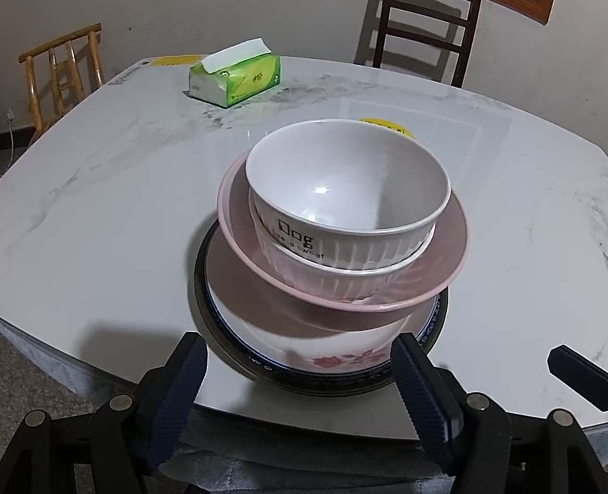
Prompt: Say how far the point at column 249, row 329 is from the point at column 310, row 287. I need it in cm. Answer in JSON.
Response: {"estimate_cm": 6.5}

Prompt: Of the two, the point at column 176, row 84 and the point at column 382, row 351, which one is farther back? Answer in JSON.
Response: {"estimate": "point at column 176, row 84"}

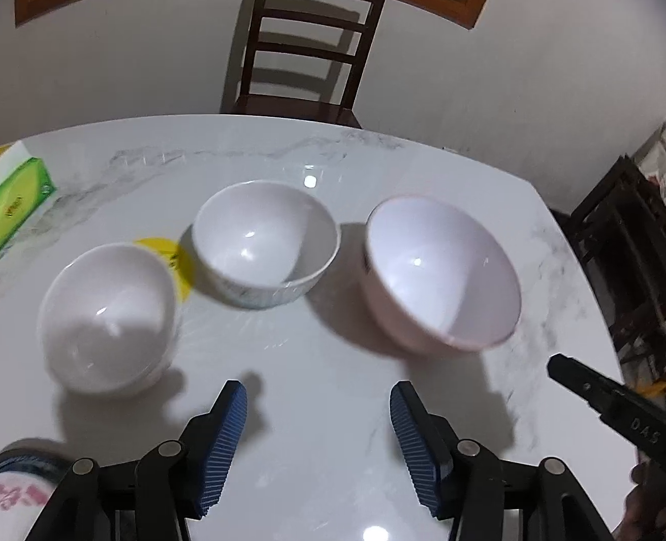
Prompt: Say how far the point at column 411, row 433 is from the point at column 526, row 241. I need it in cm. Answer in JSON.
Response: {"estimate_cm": 48.1}

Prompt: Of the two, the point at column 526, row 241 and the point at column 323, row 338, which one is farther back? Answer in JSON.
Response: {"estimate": "point at column 526, row 241"}

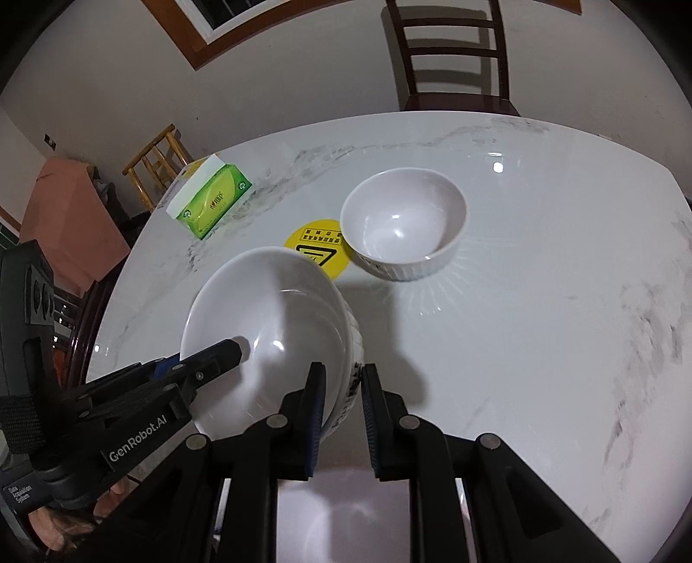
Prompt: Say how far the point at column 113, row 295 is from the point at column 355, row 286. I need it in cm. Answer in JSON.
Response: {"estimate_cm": 64.7}

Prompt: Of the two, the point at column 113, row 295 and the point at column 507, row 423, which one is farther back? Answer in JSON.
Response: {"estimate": "point at column 113, row 295"}

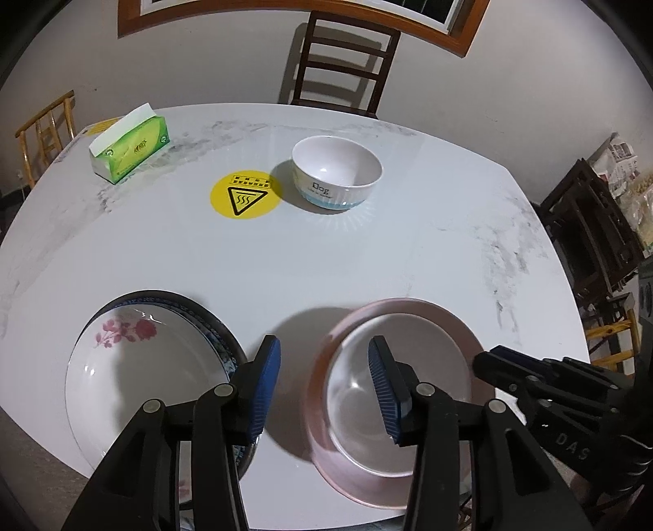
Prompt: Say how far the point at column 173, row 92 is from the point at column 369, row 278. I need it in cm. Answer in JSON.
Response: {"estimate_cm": 118.6}

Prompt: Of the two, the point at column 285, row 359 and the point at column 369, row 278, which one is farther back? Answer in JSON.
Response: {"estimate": "point at column 369, row 278"}

